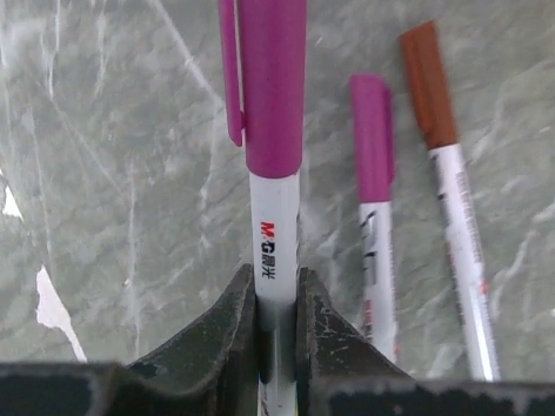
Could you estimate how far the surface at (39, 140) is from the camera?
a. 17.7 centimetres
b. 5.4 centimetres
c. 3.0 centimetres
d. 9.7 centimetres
a
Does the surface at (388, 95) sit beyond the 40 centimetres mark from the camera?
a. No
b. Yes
a
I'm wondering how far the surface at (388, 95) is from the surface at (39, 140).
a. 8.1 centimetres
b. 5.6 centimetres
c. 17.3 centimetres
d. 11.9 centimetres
d
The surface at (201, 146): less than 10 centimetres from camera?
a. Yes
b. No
b
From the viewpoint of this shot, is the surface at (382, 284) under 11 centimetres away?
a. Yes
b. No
b
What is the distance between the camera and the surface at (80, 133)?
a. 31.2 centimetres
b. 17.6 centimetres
b
